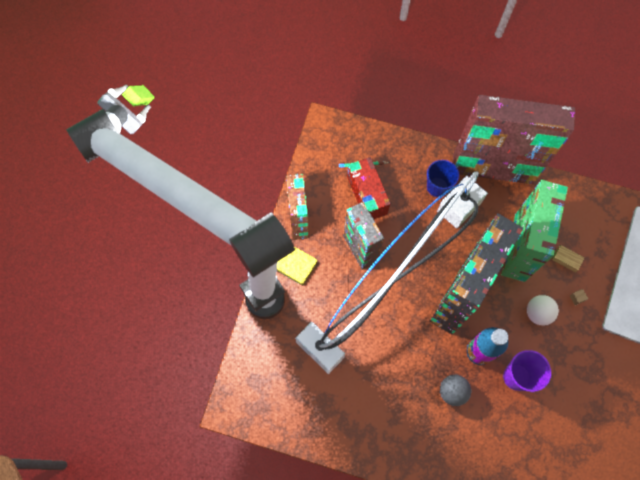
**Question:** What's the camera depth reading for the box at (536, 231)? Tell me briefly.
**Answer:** The camera sees the box at (536, 231) at a depth of 1.43 meters.

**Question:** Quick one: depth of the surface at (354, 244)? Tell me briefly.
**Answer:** The surface at (354, 244) appears at a camera distance of 1.57 meters.

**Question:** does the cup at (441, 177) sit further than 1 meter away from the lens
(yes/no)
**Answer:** yes

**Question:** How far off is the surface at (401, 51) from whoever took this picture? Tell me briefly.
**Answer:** The surface at (401, 51) has a depth from the camera of 2.73 meters.

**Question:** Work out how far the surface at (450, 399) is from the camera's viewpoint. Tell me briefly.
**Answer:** The depth of the surface at (450, 399) is 1.48 meters.

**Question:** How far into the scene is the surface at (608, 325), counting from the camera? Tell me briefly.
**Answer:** The surface at (608, 325) lies at roughly 1.57 meters from the camera.

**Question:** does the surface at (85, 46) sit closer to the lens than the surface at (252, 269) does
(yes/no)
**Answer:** no

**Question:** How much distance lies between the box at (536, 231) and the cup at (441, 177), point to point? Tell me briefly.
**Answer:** distance from the box at (536, 231) to the cup at (441, 177) is roughly 0.32 meters

